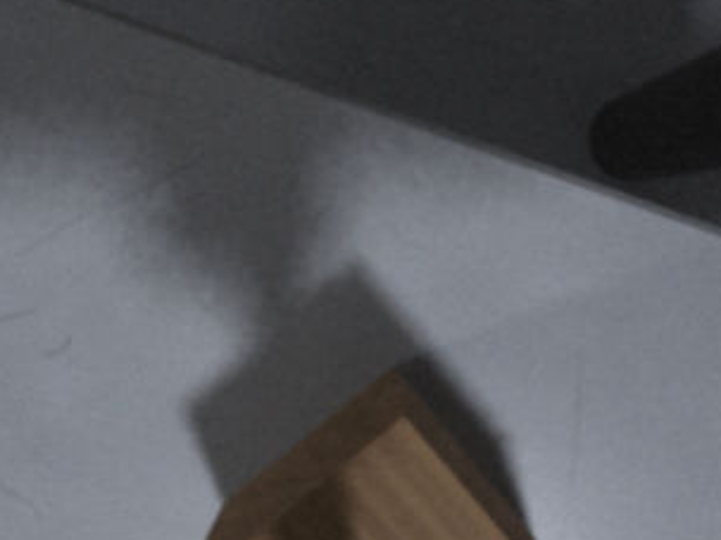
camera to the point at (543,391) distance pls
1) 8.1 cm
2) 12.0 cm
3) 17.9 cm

3)

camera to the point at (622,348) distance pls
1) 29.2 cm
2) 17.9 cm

2)

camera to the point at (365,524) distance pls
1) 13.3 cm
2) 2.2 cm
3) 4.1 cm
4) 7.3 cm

1)

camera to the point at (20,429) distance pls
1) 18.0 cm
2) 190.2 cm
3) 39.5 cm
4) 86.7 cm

1)

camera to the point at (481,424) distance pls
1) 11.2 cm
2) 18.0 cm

2)

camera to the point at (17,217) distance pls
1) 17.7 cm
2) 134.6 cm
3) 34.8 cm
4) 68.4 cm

1)

